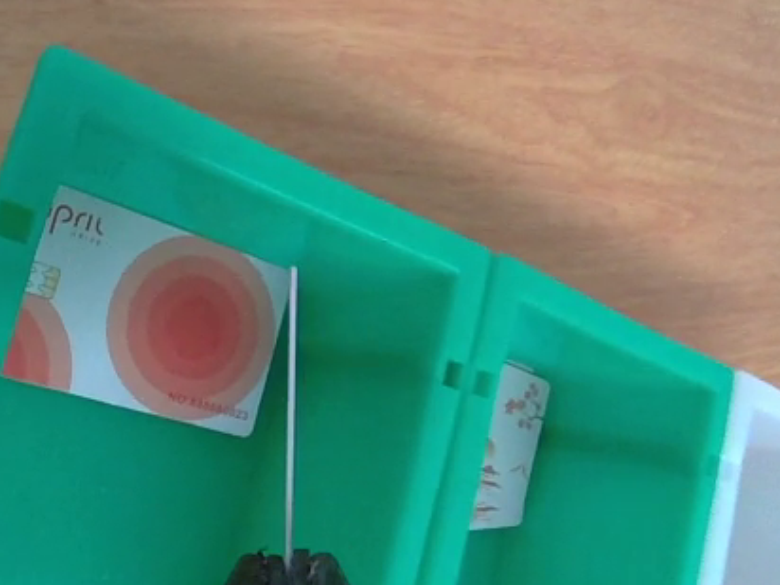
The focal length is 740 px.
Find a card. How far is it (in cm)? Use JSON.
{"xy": [146, 317], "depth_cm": 21.2}
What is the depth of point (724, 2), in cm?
37.9
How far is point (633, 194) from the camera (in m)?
0.345
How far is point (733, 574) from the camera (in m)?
0.335
